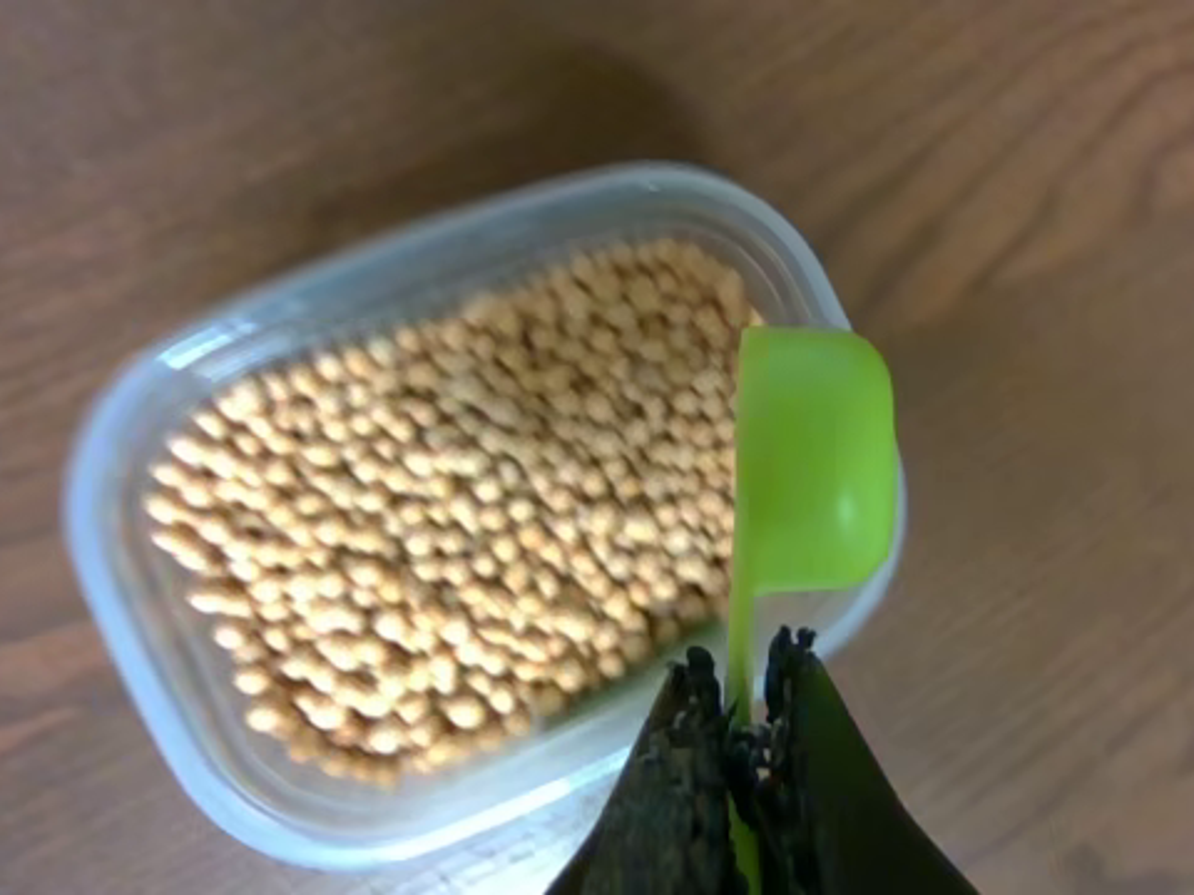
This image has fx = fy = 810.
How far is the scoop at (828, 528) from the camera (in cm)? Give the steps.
True span ≈ 2.0 cm
Edge pixels: (737, 525), (891, 531)
Span in the image = sqrt((891 - 737)^2 + (531 - 525)^2) = 154 px
Distance = focal length * true span / span in the image = 810 * 2.0 / 154 = 10.5 cm
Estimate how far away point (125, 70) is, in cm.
22.0
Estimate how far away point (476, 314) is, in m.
0.186
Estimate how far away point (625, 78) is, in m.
0.247
